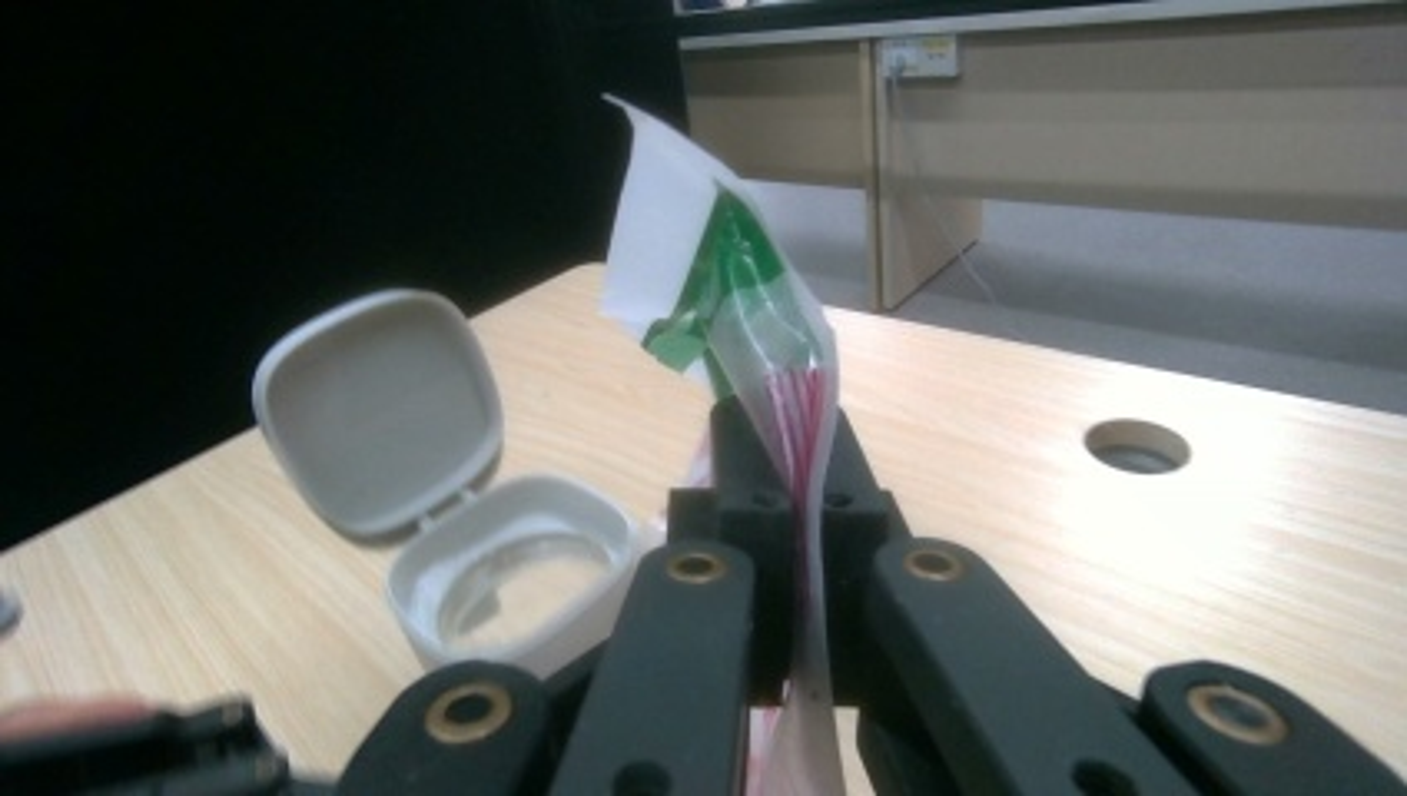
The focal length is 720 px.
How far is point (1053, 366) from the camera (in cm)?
45.9
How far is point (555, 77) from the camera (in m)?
1.040
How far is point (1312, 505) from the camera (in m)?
0.330
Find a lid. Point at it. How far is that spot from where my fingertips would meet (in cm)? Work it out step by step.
Where the fingertips would meet: at (759, 440), depth ≈ 11.2 cm
Lid: at (379, 412), depth ≈ 24.2 cm
Ahead = object depth - fingertip depth = 24.2 - 11.2 = 13.0 cm
Right of the fingertips ≈ -11.7 cm
Down from the fingertips ≈ -0.1 cm
Total distance = √(ahead² + right² + down²) = √(13.0² + (-11.7)² + (-0.1)²) = 17.5 cm
